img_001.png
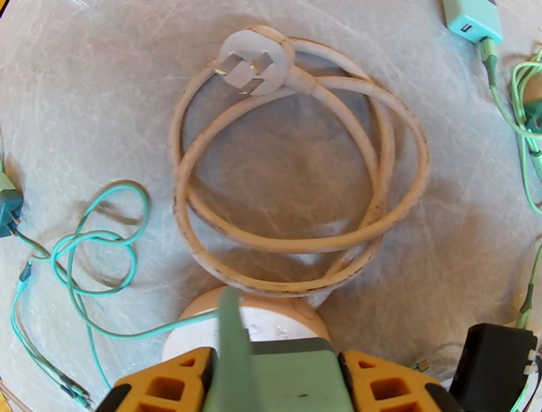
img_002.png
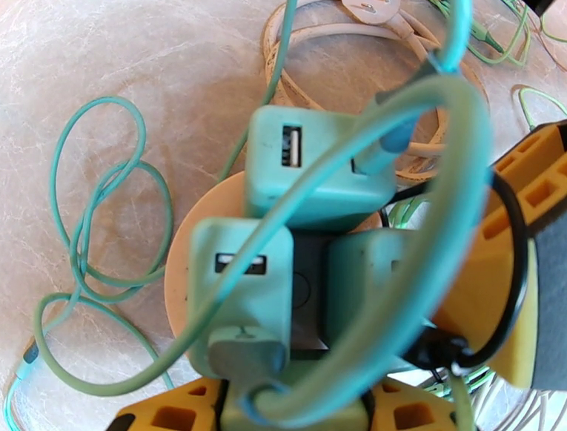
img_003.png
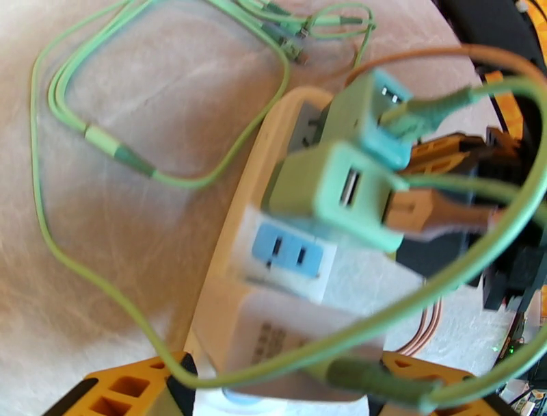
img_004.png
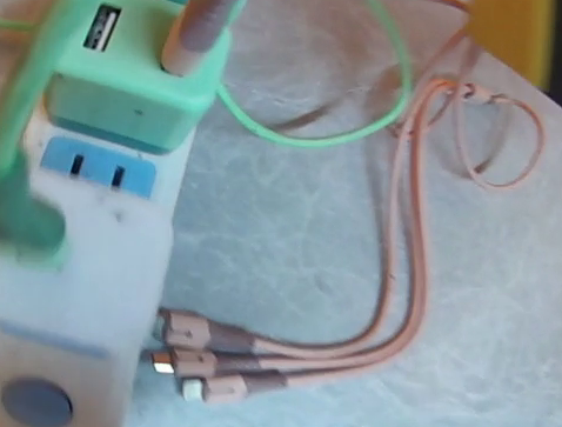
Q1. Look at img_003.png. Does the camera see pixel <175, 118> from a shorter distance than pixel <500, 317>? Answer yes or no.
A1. Yes.

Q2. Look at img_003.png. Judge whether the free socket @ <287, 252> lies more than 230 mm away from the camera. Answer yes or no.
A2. No.

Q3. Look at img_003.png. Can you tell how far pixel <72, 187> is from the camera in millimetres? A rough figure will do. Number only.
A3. 112

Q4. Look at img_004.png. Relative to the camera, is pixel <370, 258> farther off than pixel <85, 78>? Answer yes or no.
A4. Yes.

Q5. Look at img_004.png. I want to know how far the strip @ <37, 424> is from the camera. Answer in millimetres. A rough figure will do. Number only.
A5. 110

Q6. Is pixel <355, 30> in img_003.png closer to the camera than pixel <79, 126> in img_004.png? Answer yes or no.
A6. No.

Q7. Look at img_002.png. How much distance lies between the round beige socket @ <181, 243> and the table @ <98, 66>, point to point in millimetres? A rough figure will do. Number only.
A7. 140

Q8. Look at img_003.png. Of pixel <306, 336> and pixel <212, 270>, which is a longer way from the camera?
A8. pixel <212, 270>

